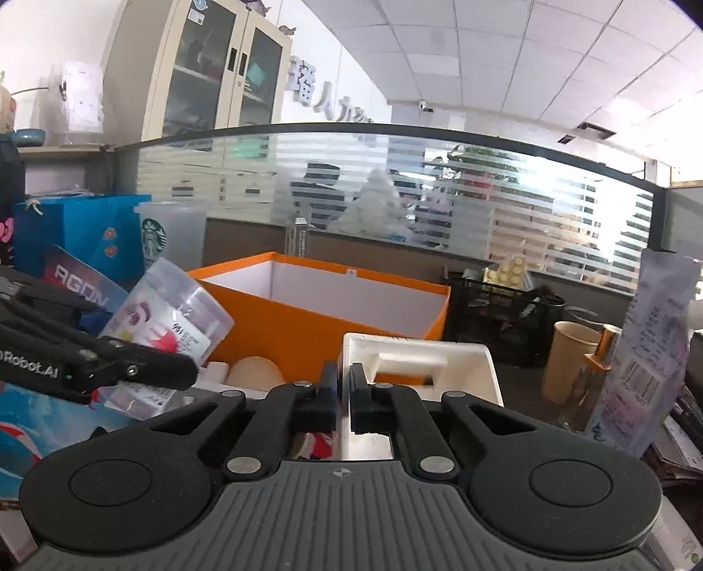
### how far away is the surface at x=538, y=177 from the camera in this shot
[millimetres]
That's 457 millimetres.

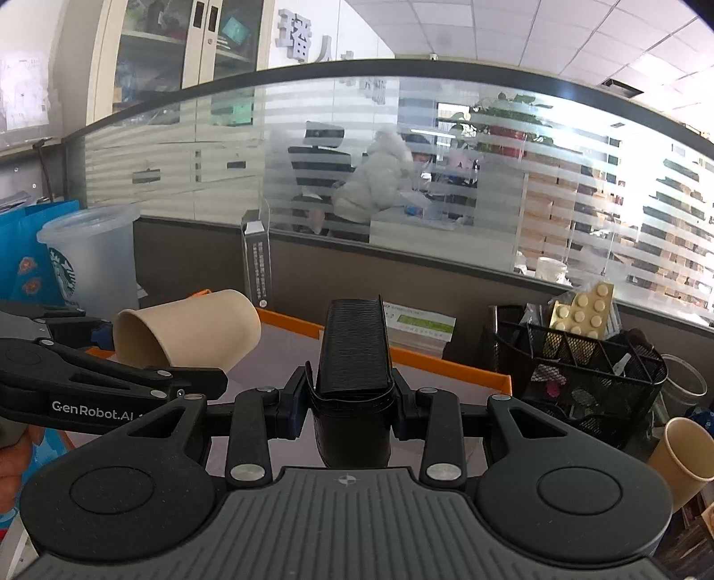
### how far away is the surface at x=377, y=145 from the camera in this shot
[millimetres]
That's 333 millimetres.

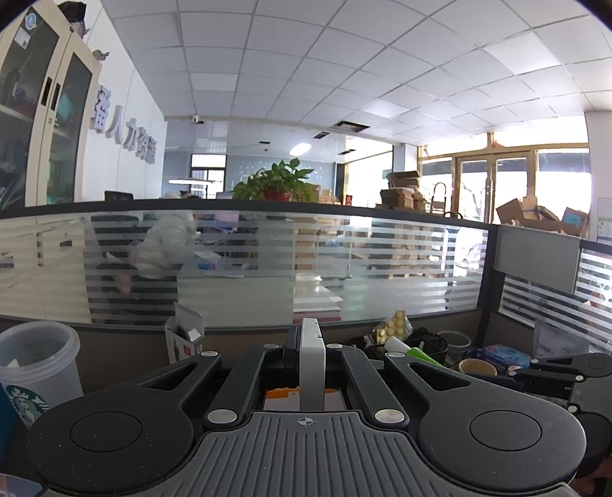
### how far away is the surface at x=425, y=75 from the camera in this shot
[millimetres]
That's 2318 millimetres.

